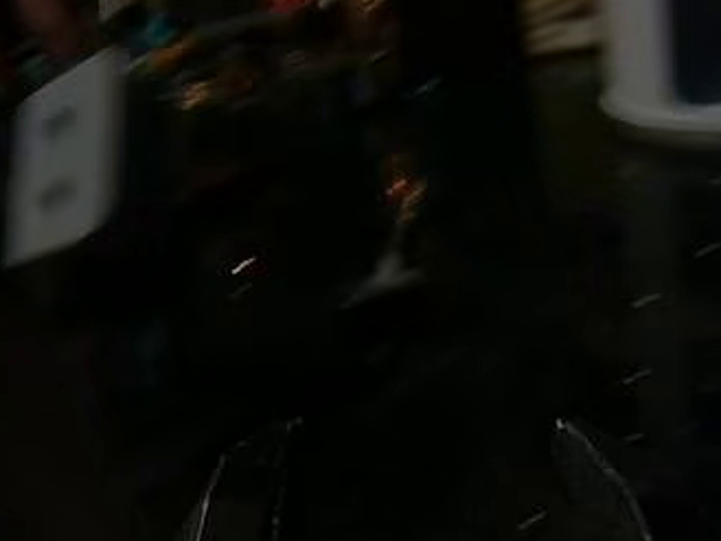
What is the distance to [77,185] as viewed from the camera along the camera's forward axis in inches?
8.68

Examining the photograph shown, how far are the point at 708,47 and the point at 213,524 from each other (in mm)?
470

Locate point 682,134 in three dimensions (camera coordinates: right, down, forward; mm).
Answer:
(177, -75, 493)

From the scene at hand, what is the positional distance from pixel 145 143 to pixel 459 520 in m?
0.129

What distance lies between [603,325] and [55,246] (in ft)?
0.627

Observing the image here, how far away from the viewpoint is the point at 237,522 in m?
0.084

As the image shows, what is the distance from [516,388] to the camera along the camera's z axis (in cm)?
29.1

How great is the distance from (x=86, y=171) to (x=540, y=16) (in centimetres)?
64.6

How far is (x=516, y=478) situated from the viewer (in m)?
0.246

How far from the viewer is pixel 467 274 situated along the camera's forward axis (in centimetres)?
38.7

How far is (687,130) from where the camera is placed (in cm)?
48.9

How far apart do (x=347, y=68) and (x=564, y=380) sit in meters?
0.531

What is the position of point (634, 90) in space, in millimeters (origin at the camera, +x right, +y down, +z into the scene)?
(157, -103, 515)

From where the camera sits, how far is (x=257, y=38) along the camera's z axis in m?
0.972

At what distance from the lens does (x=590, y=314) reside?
329 mm

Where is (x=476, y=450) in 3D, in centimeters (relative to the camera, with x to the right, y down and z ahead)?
(3.5, 5.4, 26.4)

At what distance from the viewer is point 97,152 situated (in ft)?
0.703
